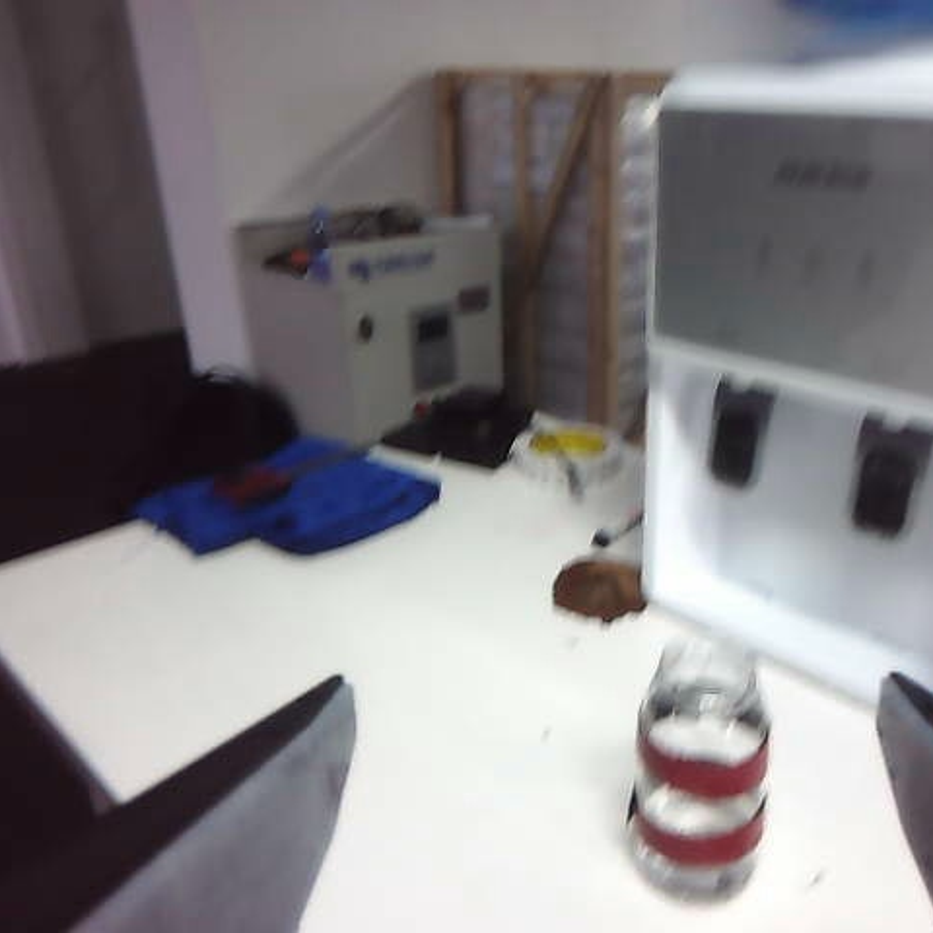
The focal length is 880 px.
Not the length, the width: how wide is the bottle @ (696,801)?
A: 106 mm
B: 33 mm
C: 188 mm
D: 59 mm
D
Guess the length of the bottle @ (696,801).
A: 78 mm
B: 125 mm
B
